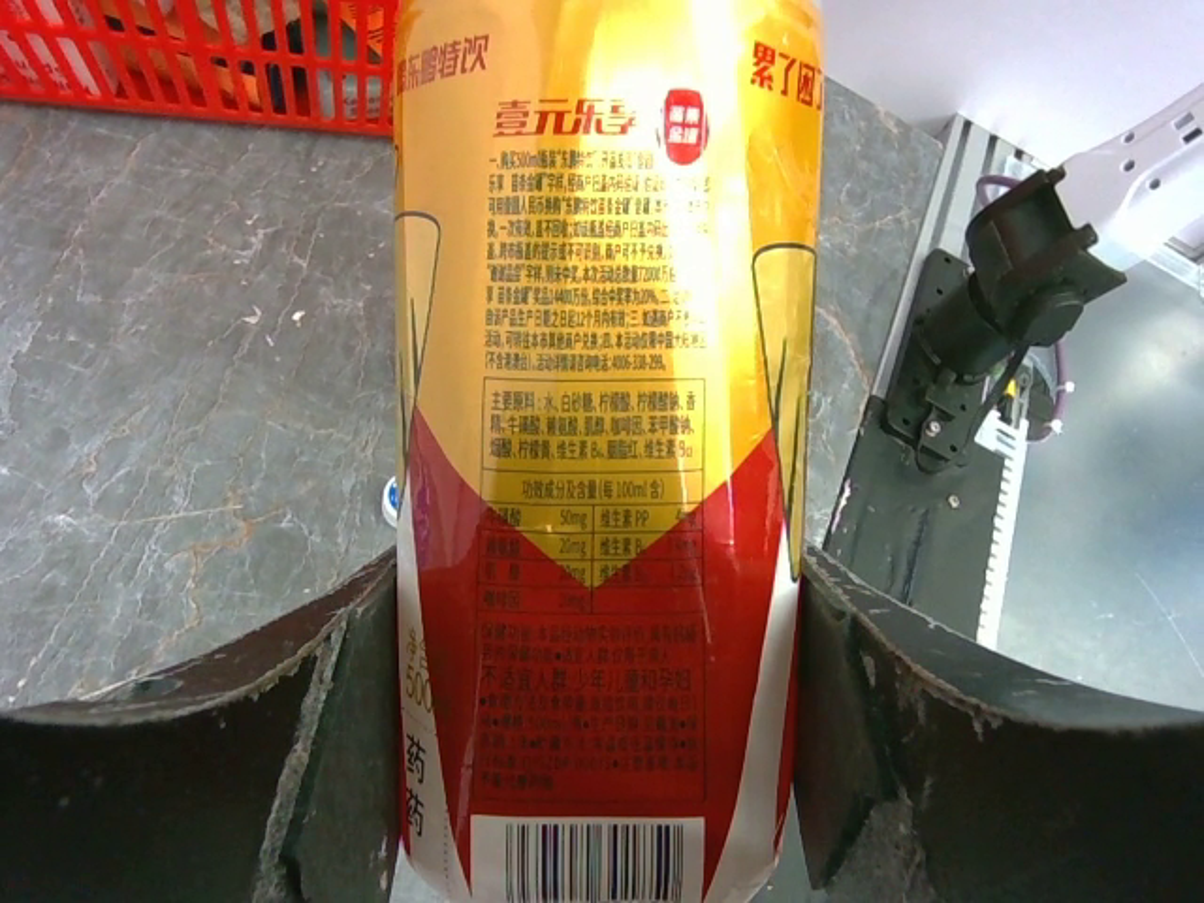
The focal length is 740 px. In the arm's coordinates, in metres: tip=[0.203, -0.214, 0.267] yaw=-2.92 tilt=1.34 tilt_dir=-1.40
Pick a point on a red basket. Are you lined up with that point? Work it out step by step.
Red basket: at (303, 64)
Spot straight below the gripper: (603, 550)
Gap right in the image ≈ -0.144 m
Gap up in the image ≈ 0.358 m
Image right, in the arm's axes = (cos(yaw), sin(yaw)) = (cos(-2.92), sin(-2.92)) = (-0.976, -0.220)
Image up, in the arm's axes = (-sin(yaw), cos(yaw)) = (0.220, -0.976)
Move = gap right × image right + gap up × image up = -0.144 × (-0.976, -0.220) + 0.358 × (0.220, -0.976) = (0.219, -0.318) m
New position = tip + move = (0.203, -0.214) + (0.219, -0.318) = (0.422, -0.532) m
Length of the move = √(0.219² + (-0.318)²) = 0.386 m
Lined up (within 0.02 m)? 0.386 ≥ 0.02, so no
